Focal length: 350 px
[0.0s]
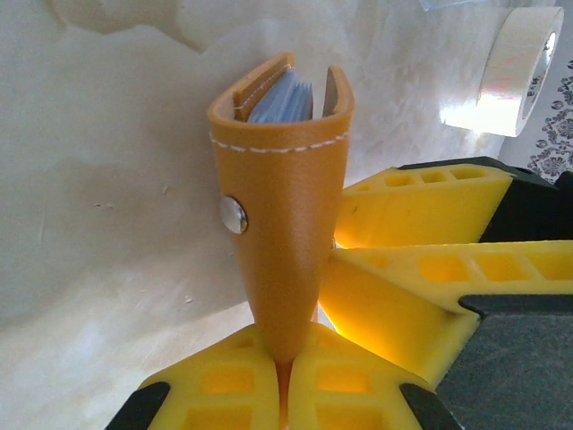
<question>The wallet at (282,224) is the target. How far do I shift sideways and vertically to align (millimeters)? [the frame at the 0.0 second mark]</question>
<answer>Move 0 mm to the left and 43 mm up to align with the wallet at (282,224).</answer>
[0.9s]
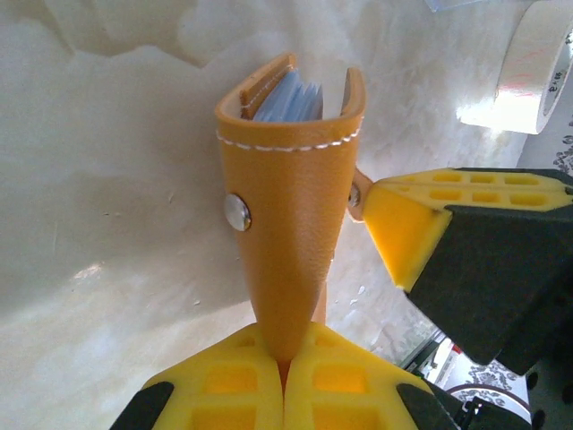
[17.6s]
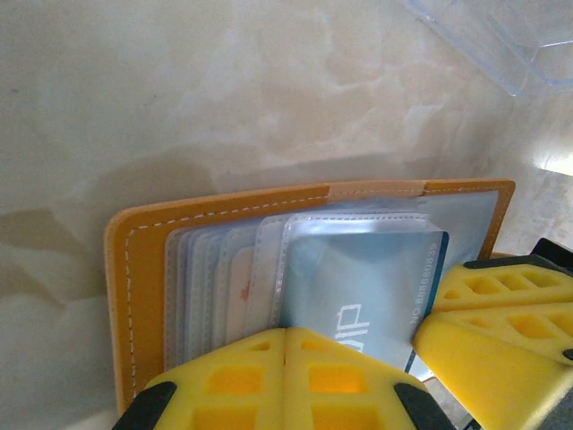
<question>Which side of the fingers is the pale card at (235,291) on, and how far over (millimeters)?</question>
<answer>Estimate: 11 mm to the left.</answer>
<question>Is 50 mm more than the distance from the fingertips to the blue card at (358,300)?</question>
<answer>yep</answer>
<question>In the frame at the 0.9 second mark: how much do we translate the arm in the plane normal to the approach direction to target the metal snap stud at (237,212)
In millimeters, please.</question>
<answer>9 mm to the left and 45 mm up, then it's aligned.</answer>
